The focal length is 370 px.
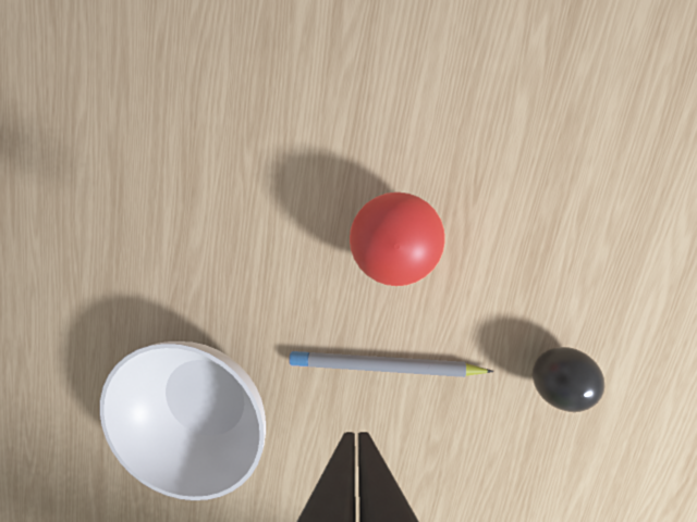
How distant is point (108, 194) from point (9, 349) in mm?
166

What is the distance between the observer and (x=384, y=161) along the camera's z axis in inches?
9.56

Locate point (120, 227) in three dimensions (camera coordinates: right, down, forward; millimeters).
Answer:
(-170, -25, 274)

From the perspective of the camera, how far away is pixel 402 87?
0.233m

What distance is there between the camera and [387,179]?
24.5cm

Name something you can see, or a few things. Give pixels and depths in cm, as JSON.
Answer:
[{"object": "ball", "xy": [396, 238], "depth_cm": 19.5}, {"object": "bowl", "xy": [183, 420], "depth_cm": 29.5}, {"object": "pen", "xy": [386, 364], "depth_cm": 25.9}]

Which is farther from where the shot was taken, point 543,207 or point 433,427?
point 433,427

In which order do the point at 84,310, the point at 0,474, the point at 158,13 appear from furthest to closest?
the point at 0,474, the point at 84,310, the point at 158,13

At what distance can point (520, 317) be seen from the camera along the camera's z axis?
252 mm

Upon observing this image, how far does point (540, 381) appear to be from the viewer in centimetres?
23.1

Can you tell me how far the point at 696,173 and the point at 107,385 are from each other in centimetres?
40.4

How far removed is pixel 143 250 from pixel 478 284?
24.4 centimetres

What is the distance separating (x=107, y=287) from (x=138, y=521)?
0.213 meters

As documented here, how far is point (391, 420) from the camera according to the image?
0.911 ft

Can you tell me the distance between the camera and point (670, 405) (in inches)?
9.87

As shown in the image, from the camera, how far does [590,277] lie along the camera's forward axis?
24.1 cm

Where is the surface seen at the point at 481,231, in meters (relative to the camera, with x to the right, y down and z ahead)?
(0.088, -0.020, 0.244)

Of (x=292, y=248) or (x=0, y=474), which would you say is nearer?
(x=292, y=248)
